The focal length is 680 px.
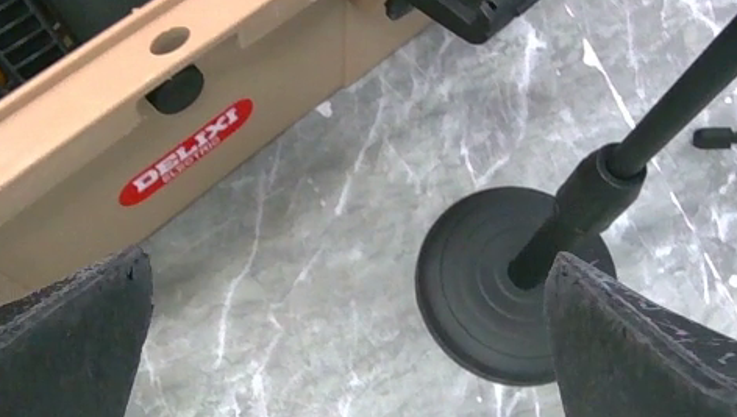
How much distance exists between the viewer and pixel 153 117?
0.911 feet

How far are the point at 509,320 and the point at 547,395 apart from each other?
45 millimetres

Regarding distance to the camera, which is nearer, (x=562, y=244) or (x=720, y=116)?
(x=562, y=244)

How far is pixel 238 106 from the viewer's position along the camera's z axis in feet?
1.074

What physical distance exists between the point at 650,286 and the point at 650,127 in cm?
19.7

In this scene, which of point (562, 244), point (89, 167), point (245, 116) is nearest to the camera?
point (89, 167)

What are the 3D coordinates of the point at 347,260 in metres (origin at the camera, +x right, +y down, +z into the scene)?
(-0.012, 0.028, 0.378)

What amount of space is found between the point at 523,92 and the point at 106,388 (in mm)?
348

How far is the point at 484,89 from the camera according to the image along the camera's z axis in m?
0.423

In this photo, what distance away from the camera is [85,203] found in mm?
288

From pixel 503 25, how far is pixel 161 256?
0.223m

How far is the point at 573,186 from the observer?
0.255m

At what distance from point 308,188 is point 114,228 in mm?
111

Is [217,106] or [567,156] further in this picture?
[567,156]

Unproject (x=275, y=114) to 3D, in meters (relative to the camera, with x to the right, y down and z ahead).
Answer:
(-0.051, -0.051, 0.368)

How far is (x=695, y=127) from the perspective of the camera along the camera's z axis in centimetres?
41.8

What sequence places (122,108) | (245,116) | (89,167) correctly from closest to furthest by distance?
(122,108) < (89,167) < (245,116)

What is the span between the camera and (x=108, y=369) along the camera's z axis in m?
0.127

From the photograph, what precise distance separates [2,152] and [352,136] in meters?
0.228

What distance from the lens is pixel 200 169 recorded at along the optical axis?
35.0cm

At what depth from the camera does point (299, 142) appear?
15.92 inches

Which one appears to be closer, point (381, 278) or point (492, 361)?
point (492, 361)

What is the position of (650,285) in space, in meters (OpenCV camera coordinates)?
(0.159, 0.043, 0.379)
